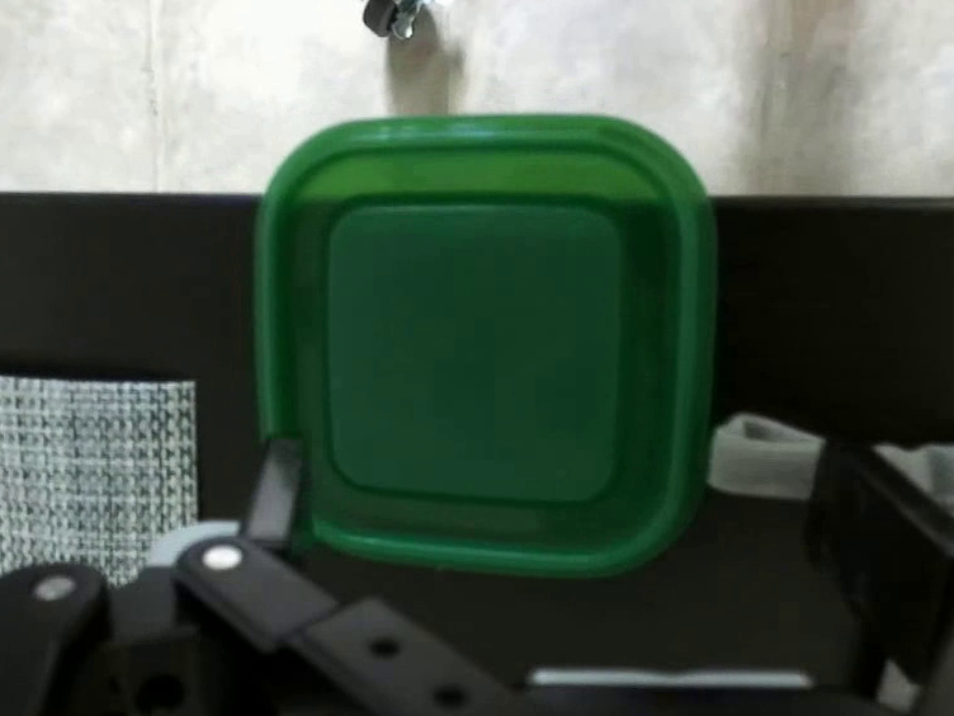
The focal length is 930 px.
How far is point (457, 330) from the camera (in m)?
0.18
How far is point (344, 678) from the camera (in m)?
0.09
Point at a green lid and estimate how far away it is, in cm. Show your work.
Location: (489, 245)
Opposite edges: (258, 345), (711, 345)
Apparent size = 711 − 258 = 453 px
Physical size ≈ 8.8 cm
Distance from the camera = focal length × physical size / apparent size = 930 × 8.8 / 453 = 18.1 cm
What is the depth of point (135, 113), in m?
0.98
